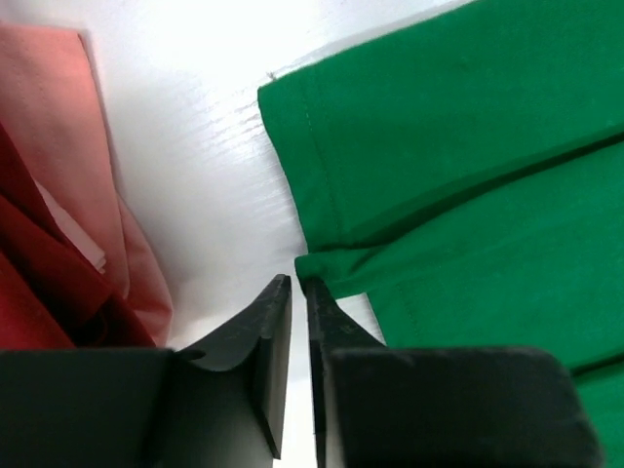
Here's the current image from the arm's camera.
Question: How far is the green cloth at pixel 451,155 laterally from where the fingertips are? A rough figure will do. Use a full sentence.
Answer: The lateral move that lines the hand up with the green cloth at pixel 451,155 is 5 cm to the right.

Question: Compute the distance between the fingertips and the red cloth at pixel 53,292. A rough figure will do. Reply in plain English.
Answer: Straight-line range from the fingertips to the red cloth at pixel 53,292: 8 cm.

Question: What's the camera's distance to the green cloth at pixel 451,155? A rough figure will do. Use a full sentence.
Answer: The camera sees the green cloth at pixel 451,155 at a depth of 13 cm.

